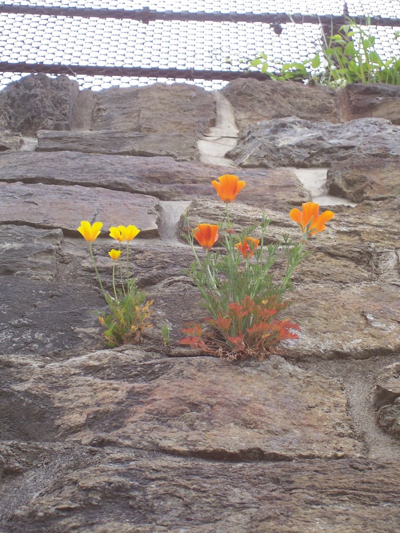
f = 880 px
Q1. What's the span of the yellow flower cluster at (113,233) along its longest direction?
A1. It's about 0.08 m long.

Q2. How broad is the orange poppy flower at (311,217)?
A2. 0.06 m, roughly.

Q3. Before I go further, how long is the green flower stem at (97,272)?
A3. Somewhere around 0.09 m.

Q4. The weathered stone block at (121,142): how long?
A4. Approximately 0.32 m.

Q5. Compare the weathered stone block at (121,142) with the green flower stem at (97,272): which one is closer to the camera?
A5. The closer one is the green flower stem.

